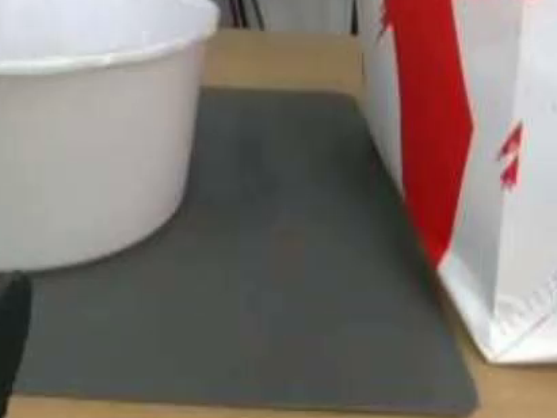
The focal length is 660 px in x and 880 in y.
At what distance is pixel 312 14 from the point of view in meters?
3.129

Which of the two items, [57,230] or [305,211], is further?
[305,211]

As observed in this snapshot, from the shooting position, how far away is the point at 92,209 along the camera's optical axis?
0.341m

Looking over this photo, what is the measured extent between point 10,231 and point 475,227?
0.230 meters

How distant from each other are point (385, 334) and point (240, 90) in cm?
33.9

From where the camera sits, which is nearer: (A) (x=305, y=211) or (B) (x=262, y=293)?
(B) (x=262, y=293)

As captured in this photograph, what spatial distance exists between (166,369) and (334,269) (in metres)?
0.119

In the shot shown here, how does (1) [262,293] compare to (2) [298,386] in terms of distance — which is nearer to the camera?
(2) [298,386]

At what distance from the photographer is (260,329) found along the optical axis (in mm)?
324

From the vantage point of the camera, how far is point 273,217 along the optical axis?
418mm

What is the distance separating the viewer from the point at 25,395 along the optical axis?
0.272 metres

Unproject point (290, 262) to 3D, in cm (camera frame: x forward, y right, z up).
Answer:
(37.7, 0.7, -2.3)

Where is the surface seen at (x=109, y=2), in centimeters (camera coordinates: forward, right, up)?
(49.3, -12.9, 11.7)

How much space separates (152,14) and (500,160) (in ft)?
0.910

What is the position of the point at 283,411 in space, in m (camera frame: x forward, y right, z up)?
(0.280, 0.002, -0.065)

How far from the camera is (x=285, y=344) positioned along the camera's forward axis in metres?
0.315

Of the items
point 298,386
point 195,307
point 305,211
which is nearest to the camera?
point 298,386

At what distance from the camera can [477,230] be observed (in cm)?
31.7

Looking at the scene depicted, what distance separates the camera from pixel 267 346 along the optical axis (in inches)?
12.29

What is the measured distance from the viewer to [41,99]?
30.0 centimetres

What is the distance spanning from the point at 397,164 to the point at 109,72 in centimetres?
16.5

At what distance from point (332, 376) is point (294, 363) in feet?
0.059

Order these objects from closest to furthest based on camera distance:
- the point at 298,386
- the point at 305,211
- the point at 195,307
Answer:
the point at 298,386 < the point at 195,307 < the point at 305,211
